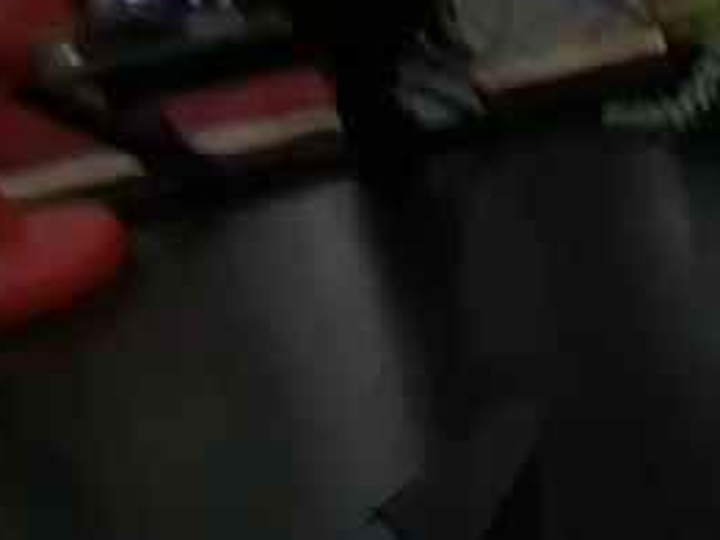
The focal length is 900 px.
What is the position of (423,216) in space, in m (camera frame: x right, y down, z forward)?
(0.043, -0.035, 0.601)

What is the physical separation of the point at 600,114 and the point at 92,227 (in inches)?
14.70

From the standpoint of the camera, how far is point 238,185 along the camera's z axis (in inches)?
28.87

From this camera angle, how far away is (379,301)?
20.06 inches

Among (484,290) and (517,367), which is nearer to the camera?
(517,367)

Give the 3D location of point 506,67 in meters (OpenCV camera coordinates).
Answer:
(0.128, -0.177, 0.780)

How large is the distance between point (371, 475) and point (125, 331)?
0.749ft

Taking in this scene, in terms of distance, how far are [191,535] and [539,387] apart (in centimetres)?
15.4

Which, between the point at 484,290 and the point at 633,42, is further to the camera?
the point at 633,42

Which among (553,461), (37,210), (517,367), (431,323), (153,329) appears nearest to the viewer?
(553,461)

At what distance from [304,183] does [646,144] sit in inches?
10.18

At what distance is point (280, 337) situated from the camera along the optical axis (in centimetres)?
50.3

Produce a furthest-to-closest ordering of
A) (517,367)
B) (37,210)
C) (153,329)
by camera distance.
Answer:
(37,210) → (153,329) → (517,367)

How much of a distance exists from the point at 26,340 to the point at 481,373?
294 mm

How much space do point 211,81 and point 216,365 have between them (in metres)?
0.59

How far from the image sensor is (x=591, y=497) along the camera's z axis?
326 mm

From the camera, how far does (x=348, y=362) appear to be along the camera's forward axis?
461 mm

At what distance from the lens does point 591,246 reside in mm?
502

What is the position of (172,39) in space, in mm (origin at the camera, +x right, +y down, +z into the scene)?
(-190, -243, 1021)

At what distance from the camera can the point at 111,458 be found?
1.450 ft

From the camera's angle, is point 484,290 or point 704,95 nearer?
point 484,290

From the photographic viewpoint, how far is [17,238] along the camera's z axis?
26.01 inches

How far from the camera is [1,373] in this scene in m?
0.55
